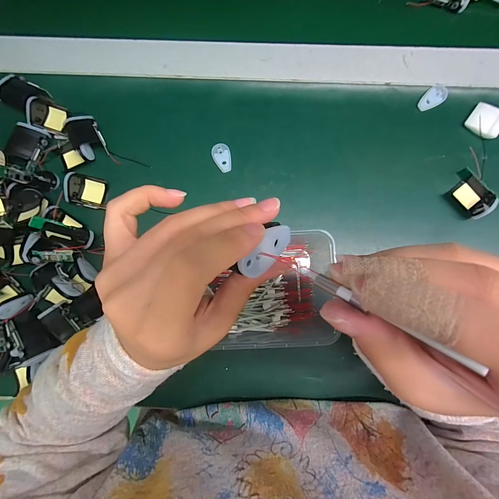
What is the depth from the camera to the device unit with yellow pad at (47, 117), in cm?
34.0
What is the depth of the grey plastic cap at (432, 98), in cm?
32.8
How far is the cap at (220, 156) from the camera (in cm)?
33.2
